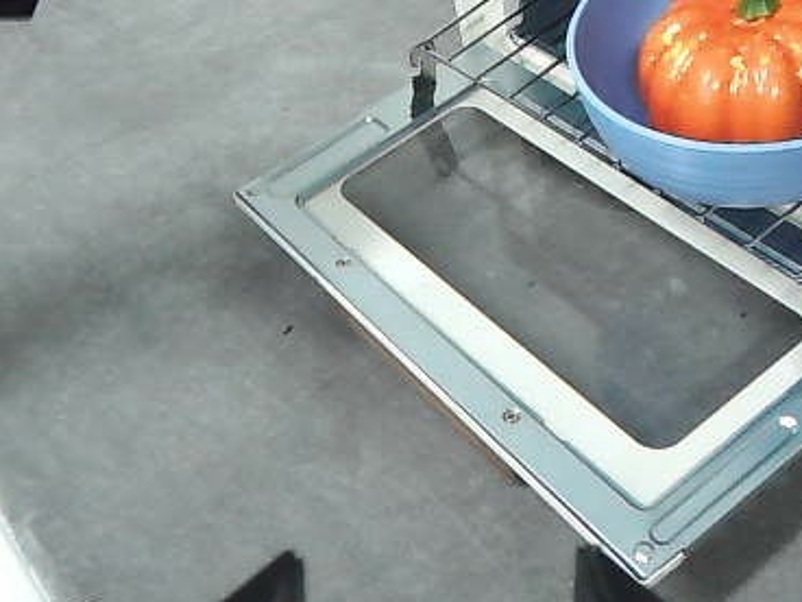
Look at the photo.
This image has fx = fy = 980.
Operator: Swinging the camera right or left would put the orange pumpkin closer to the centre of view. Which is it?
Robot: Right
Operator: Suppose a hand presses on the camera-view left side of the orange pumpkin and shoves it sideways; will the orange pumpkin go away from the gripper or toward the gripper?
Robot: Away from the gripper
